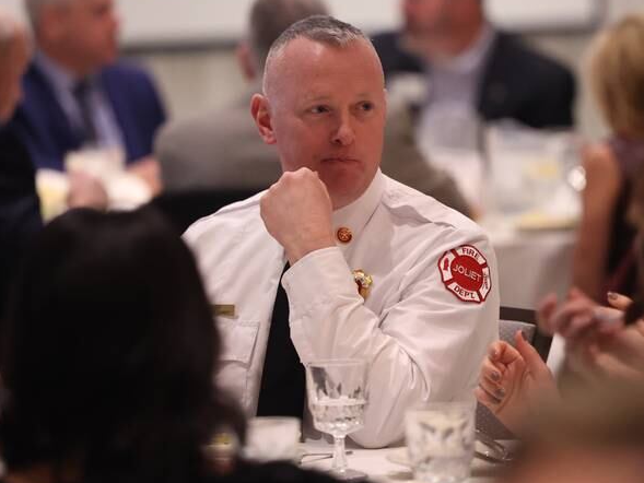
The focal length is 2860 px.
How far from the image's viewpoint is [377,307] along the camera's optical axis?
5321 millimetres

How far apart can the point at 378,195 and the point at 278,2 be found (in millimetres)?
3467

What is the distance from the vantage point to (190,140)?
380 inches

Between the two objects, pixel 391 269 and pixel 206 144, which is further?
pixel 206 144

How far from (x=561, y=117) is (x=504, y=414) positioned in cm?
852

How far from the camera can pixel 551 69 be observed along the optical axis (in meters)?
13.1

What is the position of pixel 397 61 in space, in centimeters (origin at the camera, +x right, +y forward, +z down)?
(36, 1373, -86)

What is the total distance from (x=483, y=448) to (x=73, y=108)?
806 cm

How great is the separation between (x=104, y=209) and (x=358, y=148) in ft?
7.64

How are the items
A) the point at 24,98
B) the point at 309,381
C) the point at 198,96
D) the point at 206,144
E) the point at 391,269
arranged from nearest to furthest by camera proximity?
1. the point at 309,381
2. the point at 391,269
3. the point at 206,144
4. the point at 24,98
5. the point at 198,96

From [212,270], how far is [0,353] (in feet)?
8.84

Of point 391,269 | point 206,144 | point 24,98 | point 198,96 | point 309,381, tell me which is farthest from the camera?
point 198,96

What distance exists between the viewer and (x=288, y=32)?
5600 millimetres

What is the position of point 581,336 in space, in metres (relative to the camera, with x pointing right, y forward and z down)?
(0.41, 4.55, 0.15)

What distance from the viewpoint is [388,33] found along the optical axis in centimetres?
1396

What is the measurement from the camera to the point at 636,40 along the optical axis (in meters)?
9.40

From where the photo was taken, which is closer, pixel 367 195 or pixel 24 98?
pixel 367 195

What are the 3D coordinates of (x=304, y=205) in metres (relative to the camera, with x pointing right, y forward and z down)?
(-0.03, 5.16, -0.06)

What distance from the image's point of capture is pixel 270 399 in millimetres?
5389

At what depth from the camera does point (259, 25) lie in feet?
29.5

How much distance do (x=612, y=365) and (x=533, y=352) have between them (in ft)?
1.26

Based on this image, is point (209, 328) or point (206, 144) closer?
point (209, 328)

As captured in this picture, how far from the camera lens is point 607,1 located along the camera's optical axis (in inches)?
645
